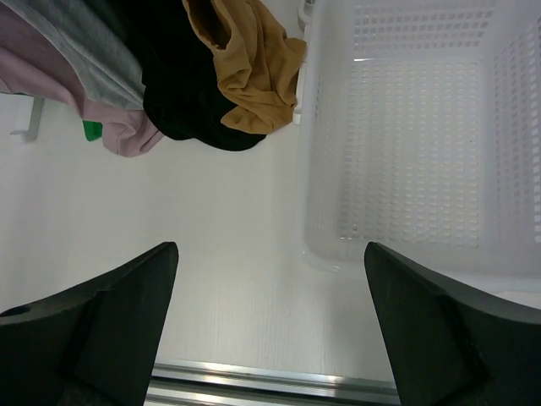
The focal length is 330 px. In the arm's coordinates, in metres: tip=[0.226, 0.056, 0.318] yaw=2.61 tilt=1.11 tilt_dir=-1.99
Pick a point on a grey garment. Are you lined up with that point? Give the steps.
Grey garment: pixel (83, 29)
Spot straight below the gripper: (316, 269)
Offset right in the image ≈ -0.256 m
Offset up in the image ≈ 0.280 m
Image right, in the arm's axes = (cos(yaw), sin(yaw)) = (cos(2.61), sin(2.61)) = (-0.862, 0.507)
Image up, in the arm's axes = (-sin(yaw), cos(yaw)) = (-0.507, -0.862)
Move = offset right × image right + offset up × image up = -0.256 × (-0.862, 0.507) + 0.280 × (-0.507, -0.862) = (0.079, -0.371) m
Target = tip + move = (0.226, 0.056) + (0.079, -0.371) = (0.305, -0.315) m
Length of the move = √(0.079² + (-0.371)²) = 0.379 m
Lined up (within 0.02 m)? 0.379 ≥ 0.02, so no
